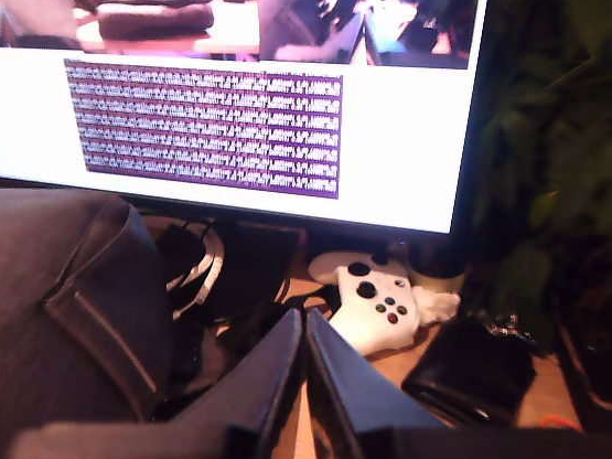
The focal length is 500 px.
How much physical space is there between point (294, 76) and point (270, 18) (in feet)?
0.163

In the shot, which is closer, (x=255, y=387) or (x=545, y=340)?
(x=255, y=387)

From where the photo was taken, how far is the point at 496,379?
434mm

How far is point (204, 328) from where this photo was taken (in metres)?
0.506

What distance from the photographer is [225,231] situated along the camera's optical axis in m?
0.652

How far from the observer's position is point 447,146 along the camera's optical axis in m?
0.419

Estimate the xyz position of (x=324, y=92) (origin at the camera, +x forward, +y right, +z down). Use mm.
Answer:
(421, 16, -116)

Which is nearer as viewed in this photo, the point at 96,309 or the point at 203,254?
the point at 96,309

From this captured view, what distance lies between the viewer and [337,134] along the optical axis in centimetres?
43.6

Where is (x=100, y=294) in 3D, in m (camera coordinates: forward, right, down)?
(0.362, -0.149, 0.047)

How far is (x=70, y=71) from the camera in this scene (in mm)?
473

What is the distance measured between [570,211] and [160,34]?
374 millimetres

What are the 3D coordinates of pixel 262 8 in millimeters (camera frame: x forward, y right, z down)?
(400, -35, -178)

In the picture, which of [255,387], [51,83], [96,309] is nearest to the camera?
[255,387]

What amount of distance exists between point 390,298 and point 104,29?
367 mm

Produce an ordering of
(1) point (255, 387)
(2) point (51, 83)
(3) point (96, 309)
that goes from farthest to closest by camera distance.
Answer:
1. (2) point (51, 83)
2. (3) point (96, 309)
3. (1) point (255, 387)

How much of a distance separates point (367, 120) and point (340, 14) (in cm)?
8.7

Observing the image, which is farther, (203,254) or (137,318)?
(203,254)

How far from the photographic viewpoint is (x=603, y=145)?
0.377 meters

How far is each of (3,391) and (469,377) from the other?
34.9cm

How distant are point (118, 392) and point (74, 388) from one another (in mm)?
38

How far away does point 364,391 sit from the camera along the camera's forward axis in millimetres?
88

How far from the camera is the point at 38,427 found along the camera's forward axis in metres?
0.291
